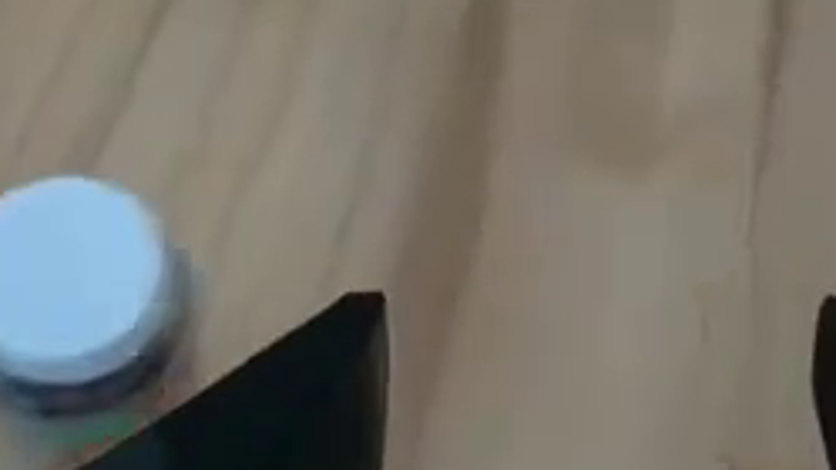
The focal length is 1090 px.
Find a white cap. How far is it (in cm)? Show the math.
Pixel: (62, 256)
Edge pixels: (63, 179), (63, 384)
Size in pixels = 384 - 179 = 205 px
Physical size ≈ 5.2 cm
Distance = focal length * physical size / size in pixels = 1090 * 5.2 / 205 = 27.6 cm
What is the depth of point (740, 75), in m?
0.498
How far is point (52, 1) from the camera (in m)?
0.433
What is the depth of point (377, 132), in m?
0.441
